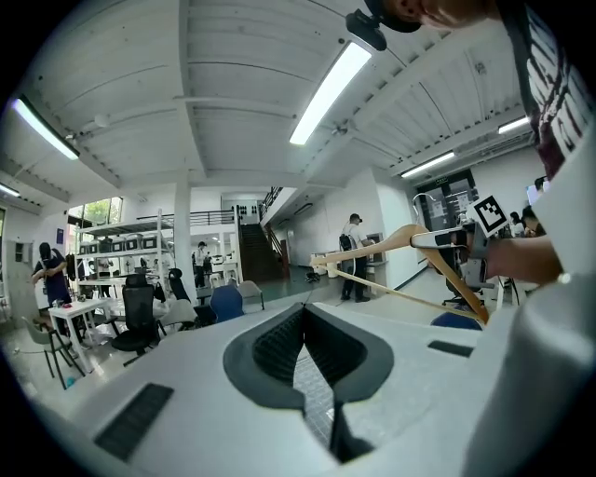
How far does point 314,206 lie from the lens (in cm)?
485.0

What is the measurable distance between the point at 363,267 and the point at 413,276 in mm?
1770

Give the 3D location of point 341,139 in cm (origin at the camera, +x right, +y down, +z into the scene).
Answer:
(60.1, -141.6, 176.7)

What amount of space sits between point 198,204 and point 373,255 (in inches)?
298.80

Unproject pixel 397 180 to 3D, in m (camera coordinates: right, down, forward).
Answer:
(2.584, -1.492, 3.158)

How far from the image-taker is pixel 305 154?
229.9 cm

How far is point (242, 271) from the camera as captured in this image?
13.179 ft

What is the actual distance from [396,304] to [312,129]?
291.9 cm

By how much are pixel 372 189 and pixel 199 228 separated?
23.170 ft

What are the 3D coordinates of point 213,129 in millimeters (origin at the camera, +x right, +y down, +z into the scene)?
(-1118, -1392, 1385)

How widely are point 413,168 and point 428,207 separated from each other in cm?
225.7

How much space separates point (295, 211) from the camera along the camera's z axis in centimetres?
505.8

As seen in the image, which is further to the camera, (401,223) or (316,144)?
(401,223)

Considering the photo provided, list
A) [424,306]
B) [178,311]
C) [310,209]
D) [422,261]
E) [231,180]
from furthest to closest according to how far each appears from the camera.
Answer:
[310,209] → [422,261] → [231,180] → [424,306] → [178,311]

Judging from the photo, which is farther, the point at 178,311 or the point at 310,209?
the point at 310,209

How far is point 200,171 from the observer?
2.16m

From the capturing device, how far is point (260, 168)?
2.55 m

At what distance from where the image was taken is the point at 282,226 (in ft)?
18.42

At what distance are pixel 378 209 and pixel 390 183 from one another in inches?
36.93

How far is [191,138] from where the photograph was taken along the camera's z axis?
123.0 centimetres

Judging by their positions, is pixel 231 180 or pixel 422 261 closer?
pixel 231 180

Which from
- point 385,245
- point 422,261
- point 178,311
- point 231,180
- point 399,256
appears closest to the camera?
point 385,245

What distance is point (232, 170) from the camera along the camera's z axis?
241.2 centimetres
